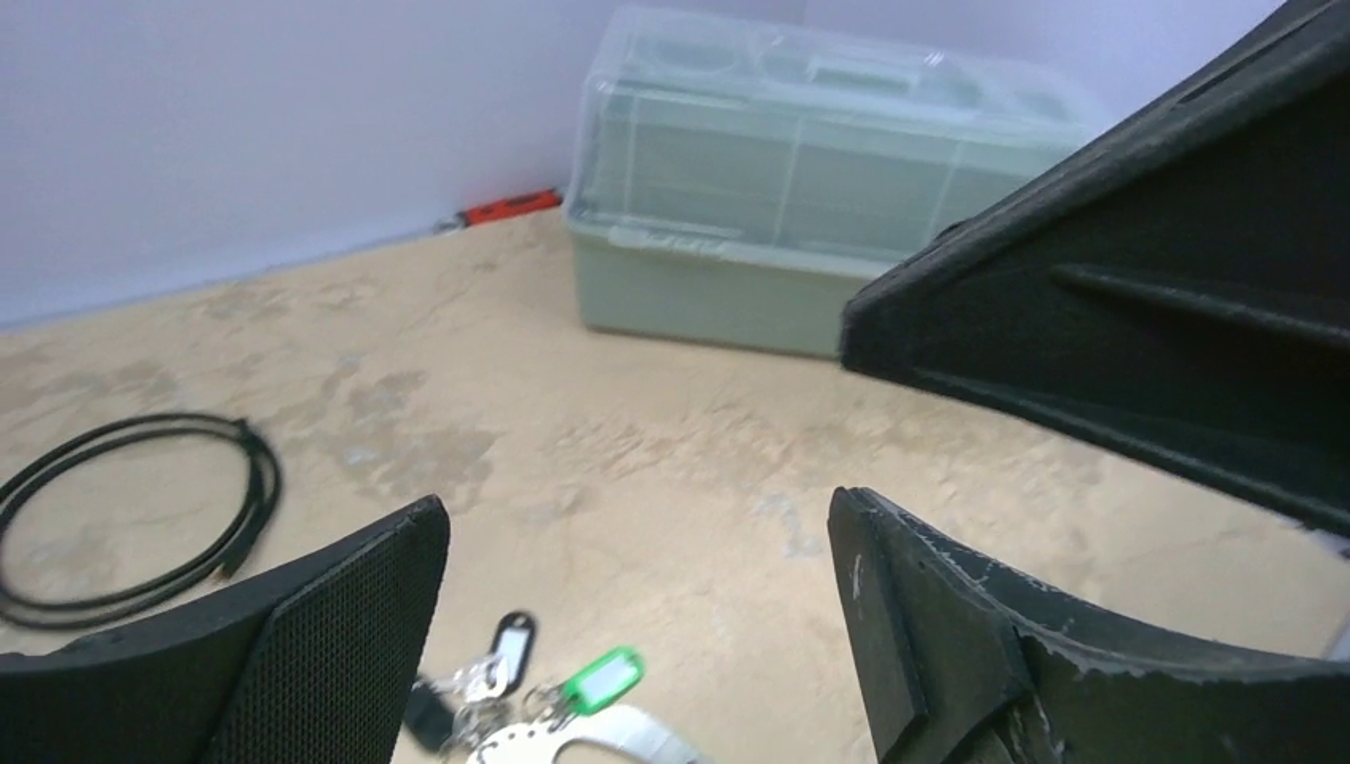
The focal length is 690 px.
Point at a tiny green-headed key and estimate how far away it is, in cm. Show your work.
Location: (600, 675)
Edges: (568, 705), (640, 657)
Apparent size = √((640 − 568)² + (705 − 657)²) = 87 px
True size ≈ 4.6 cm
Distance from the camera = focal length × true size ÷ apparent size = 690 × 4.6 ÷ 87 = 36.5 cm
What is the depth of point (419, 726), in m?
0.34
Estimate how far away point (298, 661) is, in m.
0.09
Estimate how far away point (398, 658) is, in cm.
11.9
